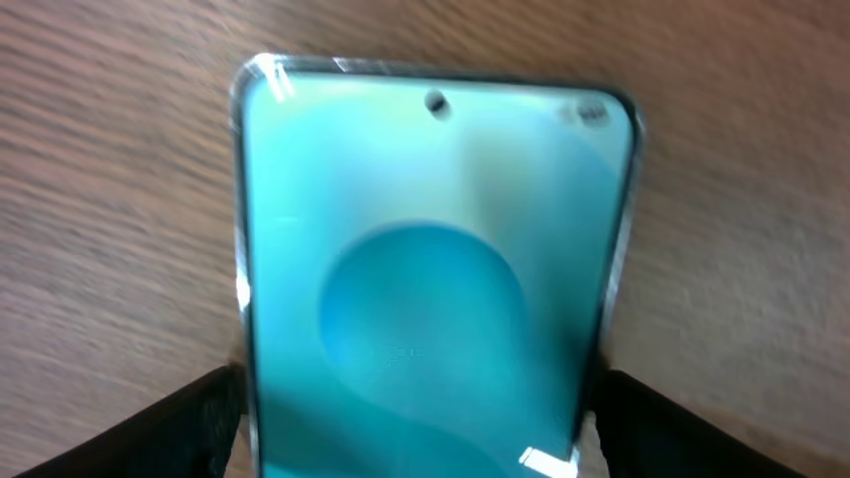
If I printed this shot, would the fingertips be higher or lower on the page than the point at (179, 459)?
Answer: higher
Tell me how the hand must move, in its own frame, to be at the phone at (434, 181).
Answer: right by 0.3 cm / up by 4.7 cm / forward by 0.6 cm
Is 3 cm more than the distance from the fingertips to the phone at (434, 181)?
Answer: no
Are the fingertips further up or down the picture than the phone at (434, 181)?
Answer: down
